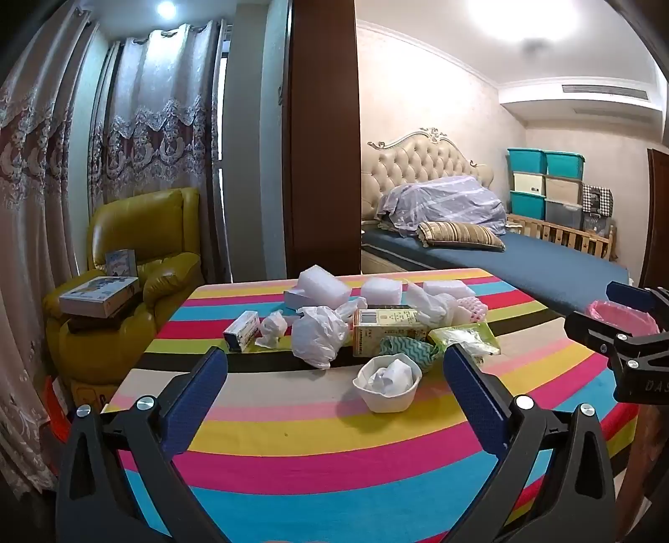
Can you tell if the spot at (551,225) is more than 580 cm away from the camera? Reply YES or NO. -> NO
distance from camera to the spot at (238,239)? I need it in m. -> 1.59 m
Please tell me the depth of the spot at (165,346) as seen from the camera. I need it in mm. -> 357 mm
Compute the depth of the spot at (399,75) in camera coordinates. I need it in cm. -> 201 cm
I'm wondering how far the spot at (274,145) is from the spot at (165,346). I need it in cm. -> 82 cm
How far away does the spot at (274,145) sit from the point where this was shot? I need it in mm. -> 890 mm
